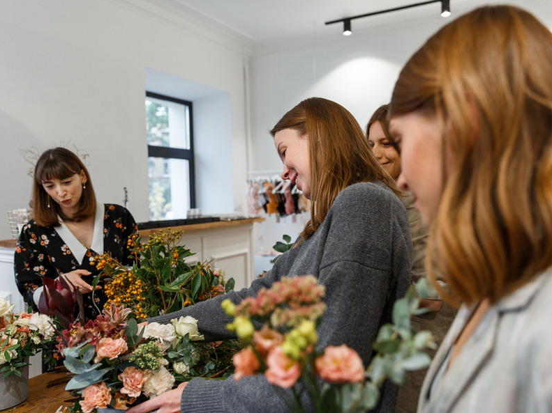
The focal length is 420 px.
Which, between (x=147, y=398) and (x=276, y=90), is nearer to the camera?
(x=147, y=398)

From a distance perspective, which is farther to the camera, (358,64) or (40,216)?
(358,64)

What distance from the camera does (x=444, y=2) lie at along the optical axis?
419 centimetres

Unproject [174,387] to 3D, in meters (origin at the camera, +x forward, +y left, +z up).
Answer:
(0.95, 0.22, -0.40)

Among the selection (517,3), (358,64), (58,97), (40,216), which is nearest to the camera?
(40,216)

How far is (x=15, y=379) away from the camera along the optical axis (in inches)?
46.2

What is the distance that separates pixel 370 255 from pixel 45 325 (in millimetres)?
940

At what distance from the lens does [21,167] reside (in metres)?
3.36

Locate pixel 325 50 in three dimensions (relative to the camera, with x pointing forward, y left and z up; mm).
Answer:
(5533, -654, 2042)

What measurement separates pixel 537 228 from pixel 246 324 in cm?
32

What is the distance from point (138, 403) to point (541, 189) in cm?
85

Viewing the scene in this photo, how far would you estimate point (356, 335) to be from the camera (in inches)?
29.2

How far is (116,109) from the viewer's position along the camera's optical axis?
4115 millimetres

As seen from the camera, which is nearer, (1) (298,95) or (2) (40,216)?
(2) (40,216)

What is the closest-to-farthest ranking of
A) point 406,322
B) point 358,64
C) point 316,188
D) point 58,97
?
point 406,322
point 316,188
point 58,97
point 358,64

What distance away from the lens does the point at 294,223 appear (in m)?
5.74

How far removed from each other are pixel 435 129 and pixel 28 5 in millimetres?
3848

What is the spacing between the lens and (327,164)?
39.6 inches

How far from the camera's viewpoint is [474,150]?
1.53 feet

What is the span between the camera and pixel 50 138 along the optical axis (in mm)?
3560

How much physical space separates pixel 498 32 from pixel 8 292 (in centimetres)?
306

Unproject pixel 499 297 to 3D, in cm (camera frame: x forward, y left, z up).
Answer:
(47, -25, -10)

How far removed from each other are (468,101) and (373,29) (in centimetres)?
525
